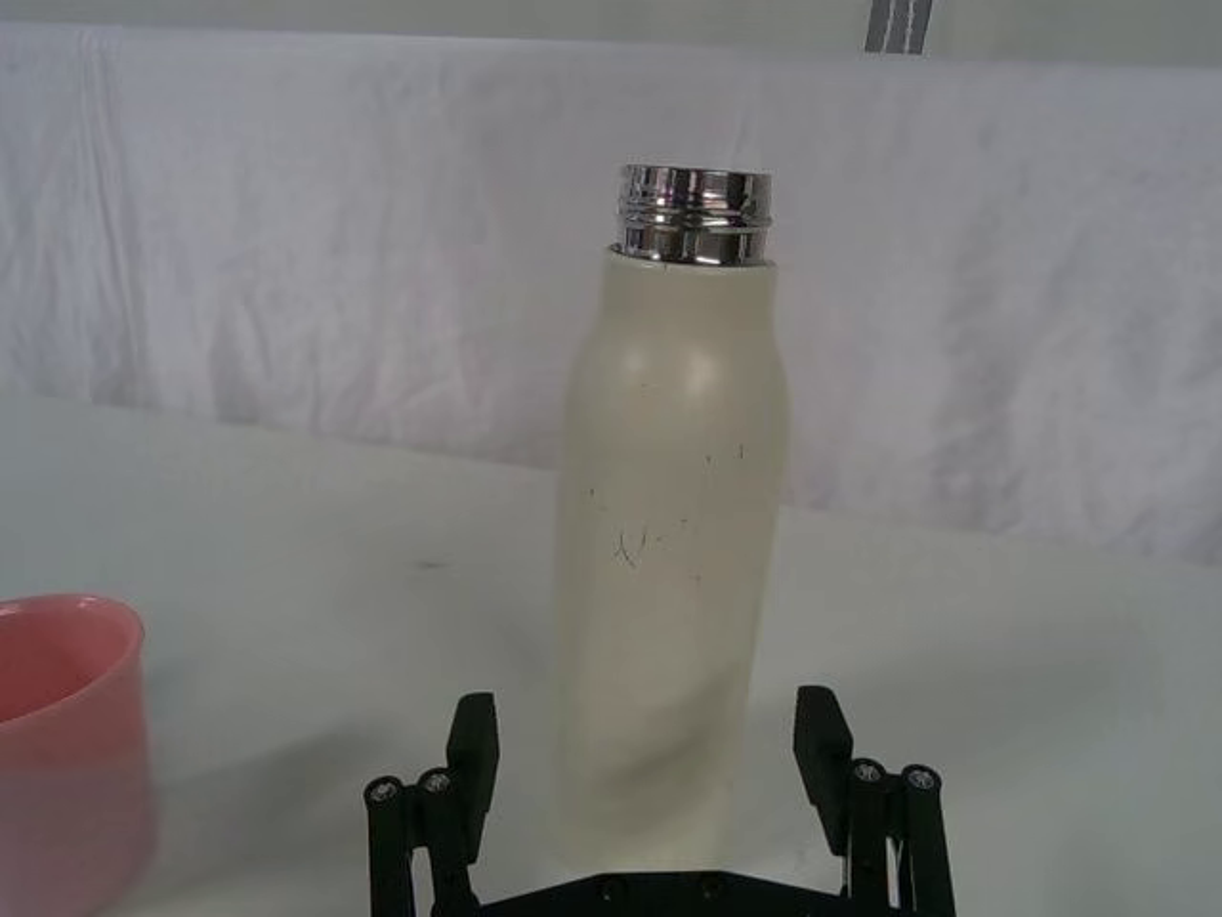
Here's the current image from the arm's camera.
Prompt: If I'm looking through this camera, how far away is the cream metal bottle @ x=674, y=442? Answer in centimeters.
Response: 18.5 centimeters

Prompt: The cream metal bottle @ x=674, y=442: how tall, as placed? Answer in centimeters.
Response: 22.2 centimeters

